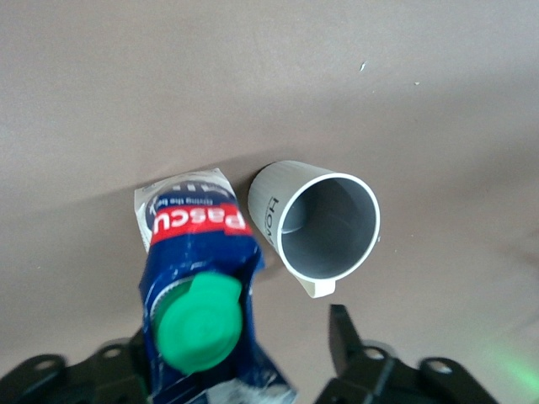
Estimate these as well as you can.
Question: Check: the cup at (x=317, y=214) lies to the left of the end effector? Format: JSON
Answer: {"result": false}

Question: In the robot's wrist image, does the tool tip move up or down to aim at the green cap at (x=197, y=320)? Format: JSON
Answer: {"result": "up"}

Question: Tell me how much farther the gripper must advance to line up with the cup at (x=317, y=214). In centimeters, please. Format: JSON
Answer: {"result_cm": 16.0}

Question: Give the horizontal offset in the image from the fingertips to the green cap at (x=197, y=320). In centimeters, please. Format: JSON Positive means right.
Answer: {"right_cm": -1.6}

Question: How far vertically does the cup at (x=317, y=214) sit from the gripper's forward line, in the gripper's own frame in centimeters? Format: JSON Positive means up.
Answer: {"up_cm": 4.0}

